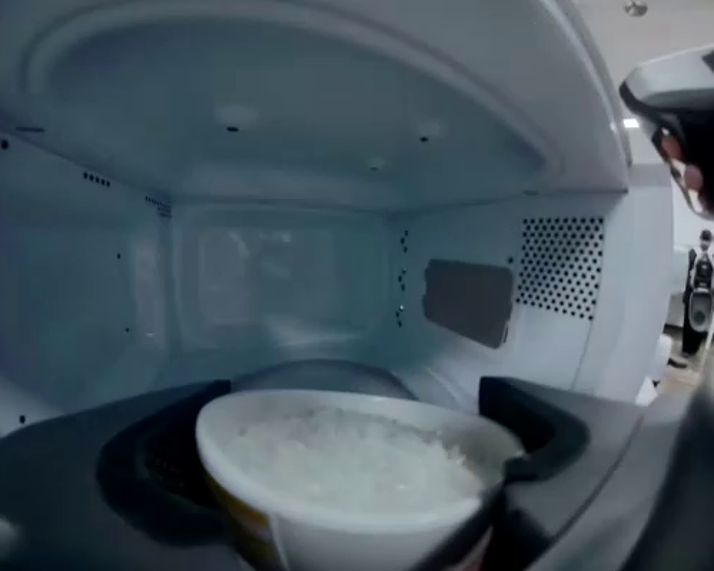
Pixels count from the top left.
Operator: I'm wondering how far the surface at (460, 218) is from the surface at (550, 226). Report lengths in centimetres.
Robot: About 8.4 centimetres, straight-line.
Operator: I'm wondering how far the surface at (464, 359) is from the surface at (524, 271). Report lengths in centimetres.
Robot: About 9.8 centimetres, straight-line.
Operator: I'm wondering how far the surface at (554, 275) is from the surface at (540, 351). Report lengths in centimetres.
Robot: About 5.3 centimetres, straight-line.
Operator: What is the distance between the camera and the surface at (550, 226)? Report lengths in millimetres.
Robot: It's 113 millimetres away.
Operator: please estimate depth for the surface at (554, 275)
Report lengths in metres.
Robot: 0.113 metres, roughly.
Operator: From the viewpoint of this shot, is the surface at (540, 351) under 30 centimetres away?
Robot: Yes
